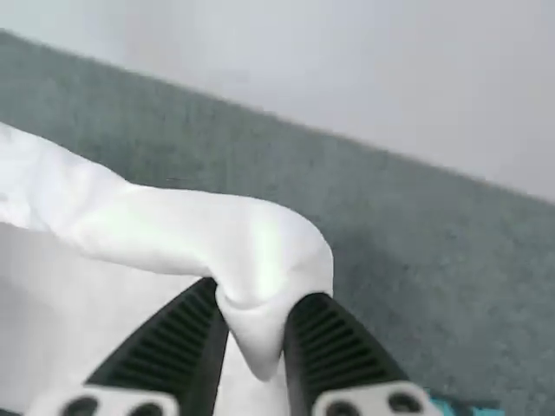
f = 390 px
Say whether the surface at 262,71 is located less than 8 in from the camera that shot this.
No.
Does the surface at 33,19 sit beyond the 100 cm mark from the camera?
No.
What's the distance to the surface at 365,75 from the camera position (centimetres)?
I'd estimate 41.4 cm.
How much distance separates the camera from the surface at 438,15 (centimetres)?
That's 34.9 cm.
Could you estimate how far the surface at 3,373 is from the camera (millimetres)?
Estimated at 279 mm.
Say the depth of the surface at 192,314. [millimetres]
Depth: 104 mm.
